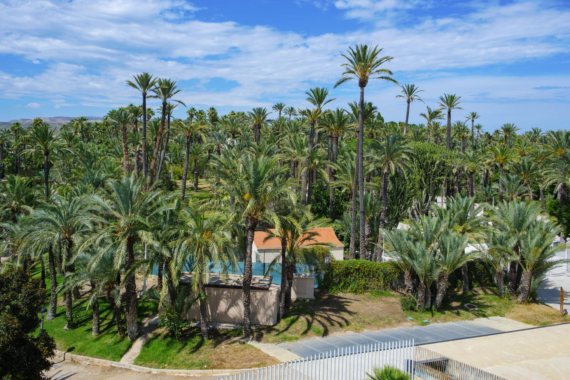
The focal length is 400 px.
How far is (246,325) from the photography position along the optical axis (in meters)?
18.9

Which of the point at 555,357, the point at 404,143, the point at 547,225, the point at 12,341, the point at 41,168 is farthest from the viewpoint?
the point at 41,168

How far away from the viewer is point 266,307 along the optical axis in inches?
800

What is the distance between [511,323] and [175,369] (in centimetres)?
1731

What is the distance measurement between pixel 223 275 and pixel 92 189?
1445 cm

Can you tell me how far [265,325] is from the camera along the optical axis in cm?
2034

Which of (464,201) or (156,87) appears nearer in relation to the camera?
(464,201)

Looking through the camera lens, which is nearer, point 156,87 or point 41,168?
point 156,87

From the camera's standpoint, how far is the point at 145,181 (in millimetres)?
22969

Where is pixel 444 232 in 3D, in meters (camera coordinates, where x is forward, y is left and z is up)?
(23.08, -9.24, -2.44)

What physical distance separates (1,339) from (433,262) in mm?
19415

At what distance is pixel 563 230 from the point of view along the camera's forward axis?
3878 centimetres

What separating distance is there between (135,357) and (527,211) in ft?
77.8

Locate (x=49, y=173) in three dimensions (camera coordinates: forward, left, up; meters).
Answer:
(43.56, 25.73, 1.83)

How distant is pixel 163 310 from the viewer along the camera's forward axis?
67.1ft

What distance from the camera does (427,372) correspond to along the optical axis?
46.7ft

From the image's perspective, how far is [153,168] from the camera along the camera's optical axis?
38688 millimetres

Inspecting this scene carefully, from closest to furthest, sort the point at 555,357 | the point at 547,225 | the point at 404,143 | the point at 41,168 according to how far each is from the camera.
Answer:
the point at 555,357 < the point at 547,225 < the point at 404,143 < the point at 41,168

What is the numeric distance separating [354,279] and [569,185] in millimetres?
28370

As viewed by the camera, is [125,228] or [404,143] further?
[404,143]

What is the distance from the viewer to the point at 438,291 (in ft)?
74.6

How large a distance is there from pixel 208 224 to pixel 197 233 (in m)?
0.74

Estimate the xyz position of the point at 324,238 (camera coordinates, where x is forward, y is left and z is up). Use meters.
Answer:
(28.17, -2.79, -3.42)
